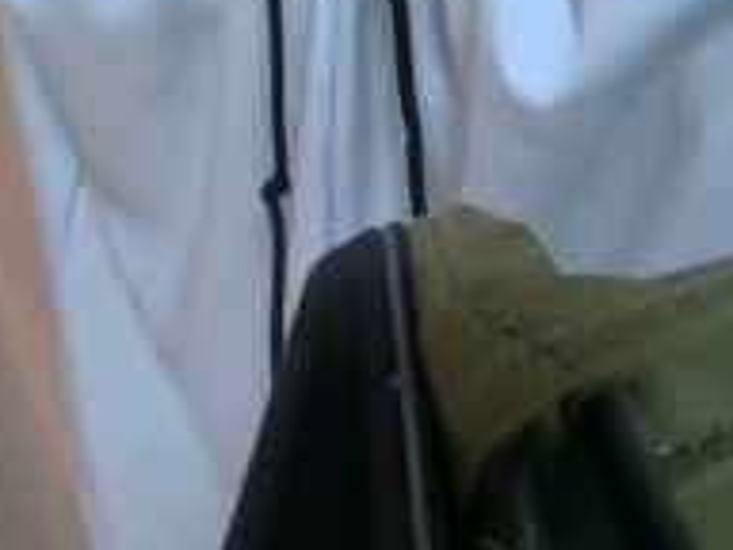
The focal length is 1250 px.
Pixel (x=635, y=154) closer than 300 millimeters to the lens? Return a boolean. False
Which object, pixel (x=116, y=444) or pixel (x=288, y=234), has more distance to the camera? pixel (x=116, y=444)
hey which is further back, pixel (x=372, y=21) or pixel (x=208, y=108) pixel (x=208, y=108)
